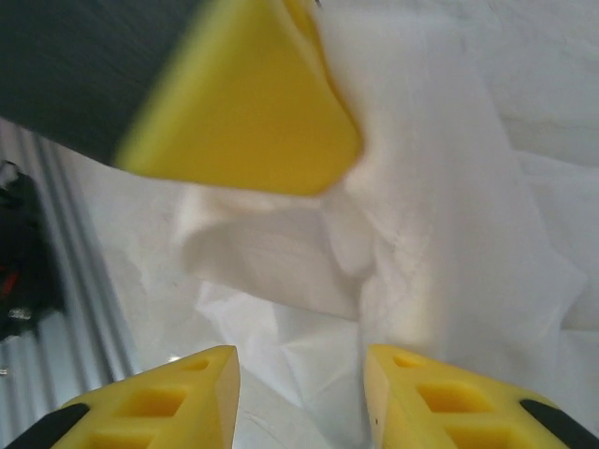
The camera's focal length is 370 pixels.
1. Tell me the distance from the viewpoint to the spot at x=97, y=287. Report lengths in centimeters. Roughly is fine. Digits only.
34
2. Tell me the distance from the viewpoint to the spot at x=188, y=62. Report lengths in centimeters. Roughly is fine. Digits only.
5
3. Tell me the distance from the viewpoint to the spot at x=374, y=147. Report lengths in centimeters. Roughly is fine. Digits only.
7
4. Tell me the distance from the viewpoint to the spot at x=86, y=323. Report lengths in centimeters. Roughly is fine. Digits only.
33
5. Tell me the distance from the viewpoint to the spot at x=527, y=114. Report lengths in centimeters. Roughly is fine. Digits only.
33
6. Tell me the distance from the viewpoint to the spot at x=596, y=142. Report lengths in centimeters. Roughly is fine. Digits only.
30
7. Along the viewing direction, how far away is the spot at x=59, y=254 (centimeters)? Roughly is fine. Digits only.
37
